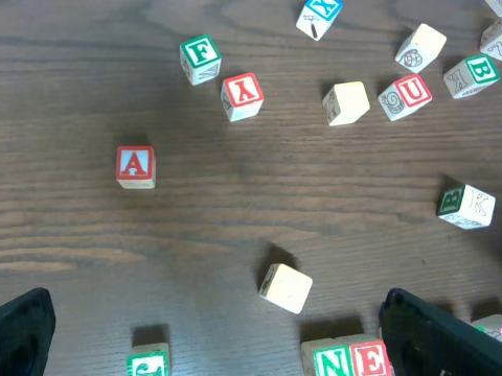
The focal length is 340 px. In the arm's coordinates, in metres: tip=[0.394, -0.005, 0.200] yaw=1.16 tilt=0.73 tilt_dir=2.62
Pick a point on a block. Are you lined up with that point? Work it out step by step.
Block: pixel (199, 52)
Spot straight below the gripper: (189, 291)
Error right in the picture ≈ 0.002 m
Error up in the picture ≈ 0.213 m
Picture right, in the arm's axes = (cos(yaw), sin(yaw)) = (cos(1.16), sin(1.16)) = (0.399, 0.917)
Picture up, in the arm's axes = (-sin(yaw), cos(yaw)) = (-0.917, 0.399)
Move = error right × picture right + error up × picture up = 0.002 × (0.399, 0.917) + 0.213 × (-0.917, 0.399) = (-0.195, 0.087) m
New position = tip + move = (0.394, -0.005) + (-0.195, 0.087) = (0.199, 0.082) m
Length of the move = √((-0.195)² + 0.087²) = 0.214 m
Lined up (within 0.02 m)? 0.214 ≥ 0.02, so no
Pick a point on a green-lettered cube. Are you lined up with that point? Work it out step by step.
Green-lettered cube: pixel (466, 205)
Spot straight below the gripper: (189, 291)
Error right in the picture ≈ 0.246 m
Error up in the picture ≈ 0.074 m
Picture right, in the arm's axes = (cos(yaw), sin(yaw)) = (cos(1.16), sin(1.16)) = (0.399, 0.917)
Picture up, in the arm's axes = (-sin(yaw), cos(yaw)) = (-0.917, 0.399)
Move = error right × picture right + error up × picture up = 0.246 × (0.399, 0.917) + 0.074 × (-0.917, 0.399) = (0.030, 0.255) m
New position = tip + move = (0.394, -0.005) + (0.030, 0.255) = (0.424, 0.250) m
Length of the move = √(0.030² + 0.255²) = 0.257 m
Lined up (within 0.02 m)? 0.257 ≥ 0.02, so no
